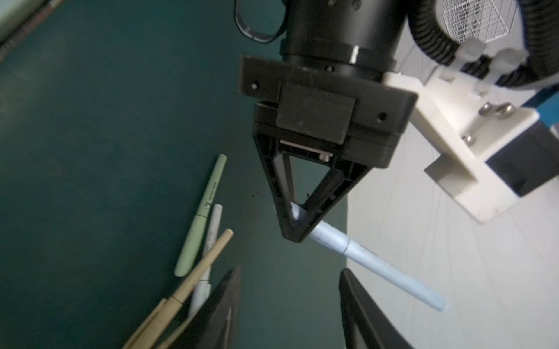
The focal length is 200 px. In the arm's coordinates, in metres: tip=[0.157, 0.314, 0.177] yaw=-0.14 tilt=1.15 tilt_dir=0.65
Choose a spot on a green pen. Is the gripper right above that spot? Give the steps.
Green pen: pixel (193, 241)
Where the gripper would land: (135, 252)
Gap right in the image ≈ 0.048 m
Gap up in the image ≈ 0.006 m
Image right, in the arm's axes = (cos(yaw), sin(yaw)) = (cos(-0.14), sin(-0.14)) = (0.990, -0.140)
Image up, in the arm's axes = (-sin(yaw), cos(yaw)) = (0.140, 0.990)
Move = gap right × image right + gap up × image up = 0.048 × (0.990, -0.140) + 0.006 × (0.140, 0.990) = (0.048, -0.001) m
New position = tip + move = (0.157, 0.314) + (0.048, -0.001) = (0.205, 0.313) m
Distance to move = √(0.048² + (-0.001)²) = 0.048 m
Lined up (within 0.02 m)? 0.048 ≥ 0.02, so no
